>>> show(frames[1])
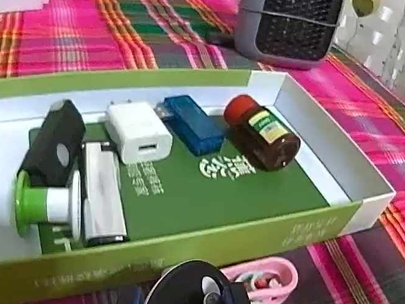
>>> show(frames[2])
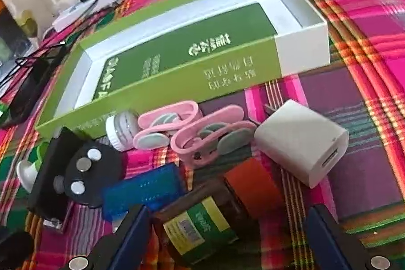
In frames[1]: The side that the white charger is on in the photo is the left.
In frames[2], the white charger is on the right.
